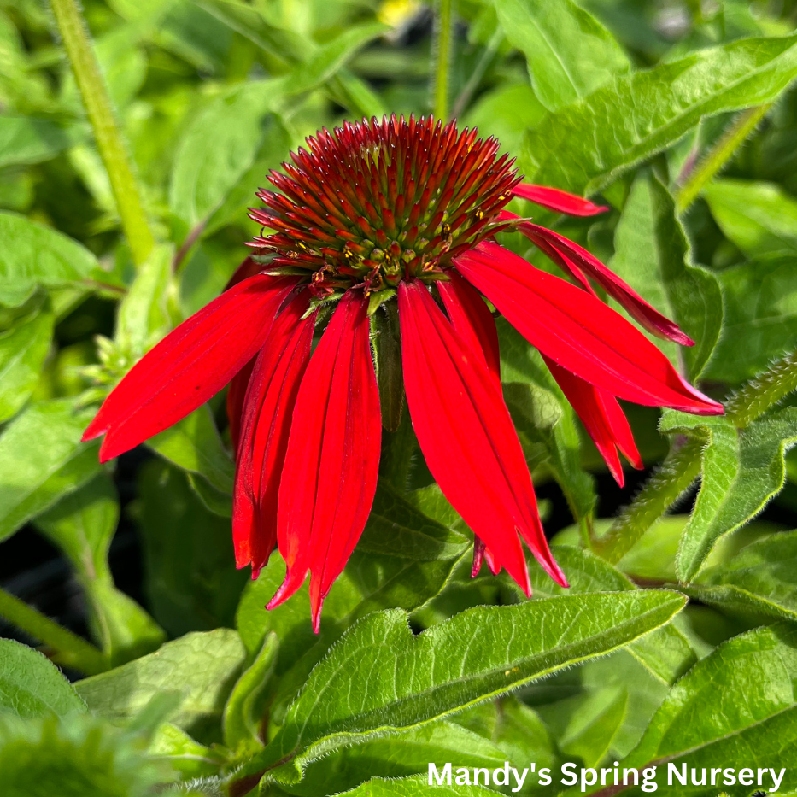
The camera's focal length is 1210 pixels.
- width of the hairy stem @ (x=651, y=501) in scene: 0.5 cm
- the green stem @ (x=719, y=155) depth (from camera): 21.4 cm
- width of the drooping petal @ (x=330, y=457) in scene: 1.1 cm
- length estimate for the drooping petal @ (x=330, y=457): 4.0 cm
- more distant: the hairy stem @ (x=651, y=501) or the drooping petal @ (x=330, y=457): the hairy stem
